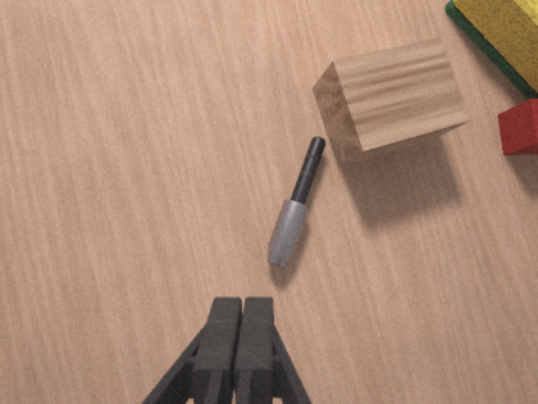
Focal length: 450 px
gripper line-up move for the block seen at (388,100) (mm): right 53, up 58
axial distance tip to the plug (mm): 52
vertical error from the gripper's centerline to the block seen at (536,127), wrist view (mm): up 46
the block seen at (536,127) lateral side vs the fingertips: right
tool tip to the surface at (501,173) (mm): 149
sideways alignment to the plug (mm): right 17
